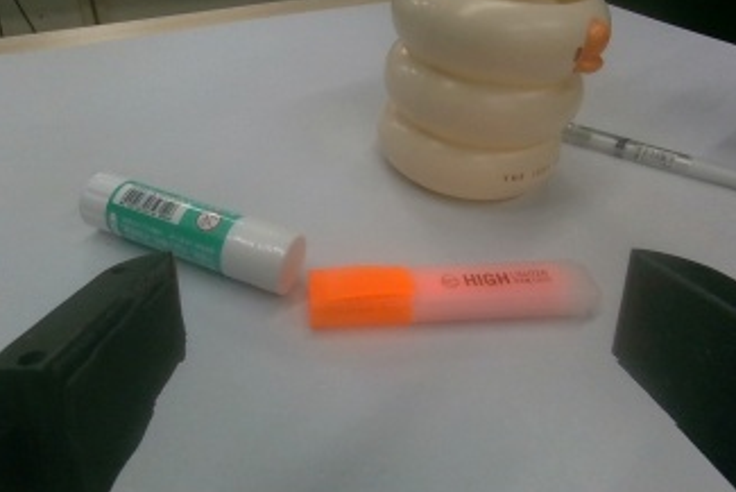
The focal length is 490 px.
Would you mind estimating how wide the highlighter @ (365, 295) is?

0.9 inches

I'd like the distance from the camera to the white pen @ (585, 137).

12.3 inches

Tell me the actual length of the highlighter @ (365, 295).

4.6 inches

